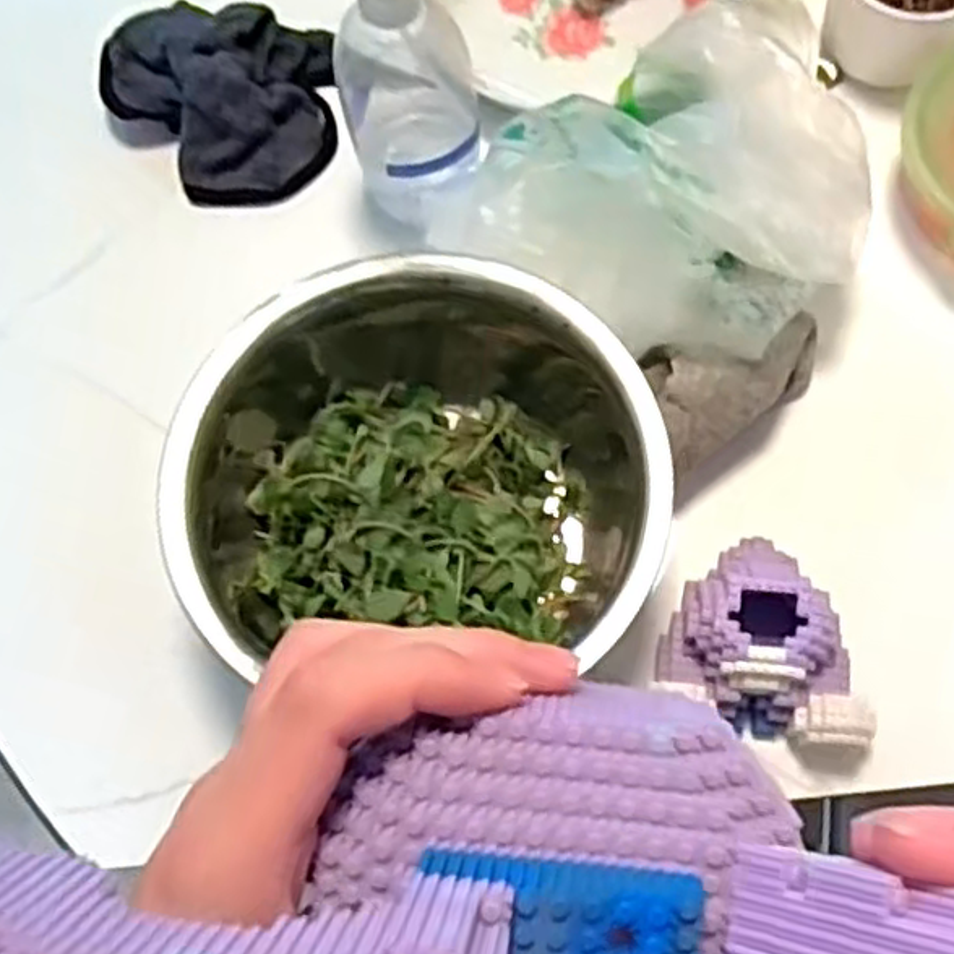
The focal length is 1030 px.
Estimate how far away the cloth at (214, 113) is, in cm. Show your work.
Opposite edges: (99, 82), (334, 82)
Actual size ≈ 15.0 cm
Size in pixels = 334 - 99 = 235 px
Distance = focal length · actual size / size in pixels = 1030 · 15.0 / 235 = 65.7 cm
